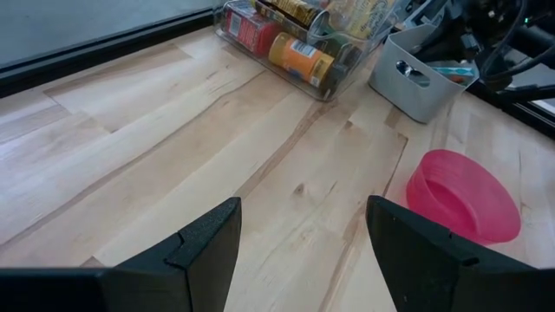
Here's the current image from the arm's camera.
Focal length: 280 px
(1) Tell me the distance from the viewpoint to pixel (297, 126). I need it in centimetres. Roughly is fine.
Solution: 36
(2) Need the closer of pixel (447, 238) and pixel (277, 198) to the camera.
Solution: pixel (447, 238)
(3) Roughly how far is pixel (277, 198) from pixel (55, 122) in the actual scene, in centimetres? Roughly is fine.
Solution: 23
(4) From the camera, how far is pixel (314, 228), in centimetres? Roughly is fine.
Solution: 27
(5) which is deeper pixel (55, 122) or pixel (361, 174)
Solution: pixel (361, 174)
